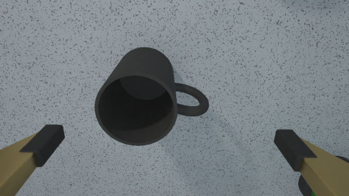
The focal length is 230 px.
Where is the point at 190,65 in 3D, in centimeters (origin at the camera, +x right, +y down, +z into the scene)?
(1.9, -4.1, 29.0)

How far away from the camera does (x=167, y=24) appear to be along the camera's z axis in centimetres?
26.9

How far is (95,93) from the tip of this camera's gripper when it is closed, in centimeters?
21.0

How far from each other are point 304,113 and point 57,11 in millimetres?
340

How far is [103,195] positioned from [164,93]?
7.98 inches

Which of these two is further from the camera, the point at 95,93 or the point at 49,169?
the point at 49,169

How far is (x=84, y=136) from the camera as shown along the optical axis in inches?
12.79

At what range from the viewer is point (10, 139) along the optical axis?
0.322 metres

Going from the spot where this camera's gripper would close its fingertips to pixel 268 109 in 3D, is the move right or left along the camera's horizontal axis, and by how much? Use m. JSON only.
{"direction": "right", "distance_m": 0.131}

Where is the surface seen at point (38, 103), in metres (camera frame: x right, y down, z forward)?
(-0.177, 0.007, 0.302)

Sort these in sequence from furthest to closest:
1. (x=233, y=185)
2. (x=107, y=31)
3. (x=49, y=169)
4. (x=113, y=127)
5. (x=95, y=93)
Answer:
1. (x=233, y=185)
2. (x=49, y=169)
3. (x=95, y=93)
4. (x=107, y=31)
5. (x=113, y=127)

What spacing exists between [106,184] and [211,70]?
0.237m

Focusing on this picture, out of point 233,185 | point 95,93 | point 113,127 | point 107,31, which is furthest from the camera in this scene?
point 233,185

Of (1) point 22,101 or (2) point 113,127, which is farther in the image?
(1) point 22,101

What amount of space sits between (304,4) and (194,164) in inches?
10.04

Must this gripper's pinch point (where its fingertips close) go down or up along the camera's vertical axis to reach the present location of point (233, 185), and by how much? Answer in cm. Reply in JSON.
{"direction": "down", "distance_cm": 12.2}

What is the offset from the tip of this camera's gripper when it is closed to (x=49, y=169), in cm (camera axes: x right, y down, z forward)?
(-18.3, 8.8, 22.8)

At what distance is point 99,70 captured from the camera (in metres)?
0.288

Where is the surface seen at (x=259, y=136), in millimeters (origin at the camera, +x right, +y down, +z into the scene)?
(123, 56, 336)

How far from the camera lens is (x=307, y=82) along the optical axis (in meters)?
0.304

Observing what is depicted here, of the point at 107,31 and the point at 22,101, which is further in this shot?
the point at 22,101

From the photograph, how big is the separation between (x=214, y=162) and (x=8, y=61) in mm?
305

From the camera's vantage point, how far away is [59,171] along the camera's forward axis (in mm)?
347

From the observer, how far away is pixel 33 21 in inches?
10.33

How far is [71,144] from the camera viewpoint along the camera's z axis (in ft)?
1.078

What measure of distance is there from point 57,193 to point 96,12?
0.282 meters

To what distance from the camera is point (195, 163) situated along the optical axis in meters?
0.350
